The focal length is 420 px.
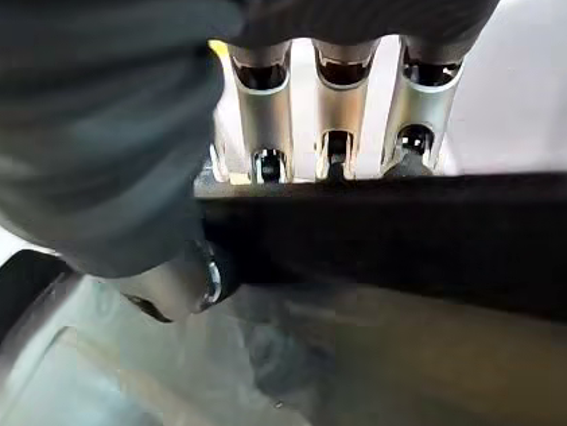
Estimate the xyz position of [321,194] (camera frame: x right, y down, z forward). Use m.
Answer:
(0.008, -0.004, 0.084)

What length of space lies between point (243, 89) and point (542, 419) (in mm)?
112

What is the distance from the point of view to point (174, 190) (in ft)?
0.23

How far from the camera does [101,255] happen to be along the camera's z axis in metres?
0.07

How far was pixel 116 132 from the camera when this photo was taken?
2.18 inches

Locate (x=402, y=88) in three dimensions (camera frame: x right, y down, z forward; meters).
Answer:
(0.036, -0.037, 0.129)

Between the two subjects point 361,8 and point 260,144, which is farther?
point 260,144

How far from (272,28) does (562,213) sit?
5.9 cm

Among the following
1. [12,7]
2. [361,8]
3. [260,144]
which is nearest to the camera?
[12,7]

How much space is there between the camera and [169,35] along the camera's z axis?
0.177ft

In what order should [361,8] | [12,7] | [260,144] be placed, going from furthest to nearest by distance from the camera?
[260,144] → [361,8] → [12,7]

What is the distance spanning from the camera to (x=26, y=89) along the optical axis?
4.7 centimetres

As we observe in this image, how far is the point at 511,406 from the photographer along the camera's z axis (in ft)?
0.26

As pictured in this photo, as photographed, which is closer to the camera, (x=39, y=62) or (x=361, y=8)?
(x=39, y=62)

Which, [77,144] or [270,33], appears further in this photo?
[270,33]

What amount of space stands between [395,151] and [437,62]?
4.0cm

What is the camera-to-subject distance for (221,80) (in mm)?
67

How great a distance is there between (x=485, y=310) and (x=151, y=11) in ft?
0.25

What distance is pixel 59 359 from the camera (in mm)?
186

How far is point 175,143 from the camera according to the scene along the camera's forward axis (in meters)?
0.06

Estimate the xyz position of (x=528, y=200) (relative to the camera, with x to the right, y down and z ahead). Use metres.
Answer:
(0.040, -0.002, 0.066)
